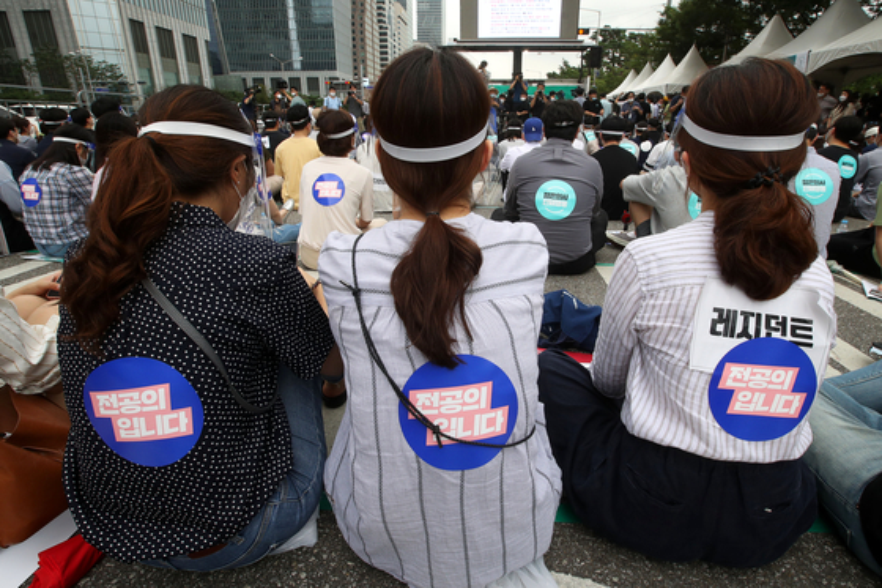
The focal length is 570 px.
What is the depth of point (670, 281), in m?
0.88
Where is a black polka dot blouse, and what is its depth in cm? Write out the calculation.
Position in the image: (232, 435)
Edges: (134, 558), (251, 237)
Apparent size = √((251 - 134)² + (558 - 237)²) = 342 px
True size ≈ 51.5 cm
Distance = focal length × true size / apparent size = 570 × 51.5 / 342 = 85.8 cm
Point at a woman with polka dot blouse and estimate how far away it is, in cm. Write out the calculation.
Position in the image: (163, 379)
Edges: (172, 90), (200, 568)
Apparent size = √((200 - 172)² + (568 - 90)²) = 479 px
True size ≈ 71.8 cm
Distance = focal length × true size / apparent size = 570 × 71.8 / 479 = 85.4 cm
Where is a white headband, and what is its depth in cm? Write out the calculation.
Position in the image: (742, 141)
Edges: (684, 128), (799, 145)
Apparent size = √((799 - 684)² + (145 - 128)²) = 116 px
True size ≈ 18.6 cm
Distance = focal length × true size / apparent size = 570 × 18.6 / 116 = 91.4 cm
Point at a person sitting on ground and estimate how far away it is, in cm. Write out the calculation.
Position in the image: (709, 347)
Edges: (662, 555), (766, 63)
Apparent size = √((766 - 662)² + (555 - 63)²) = 503 px
True size ≈ 79.7 cm
Distance = focal length × true size / apparent size = 570 × 79.7 / 503 = 90.3 cm
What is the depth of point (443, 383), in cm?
78.3
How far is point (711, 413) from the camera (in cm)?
87.7
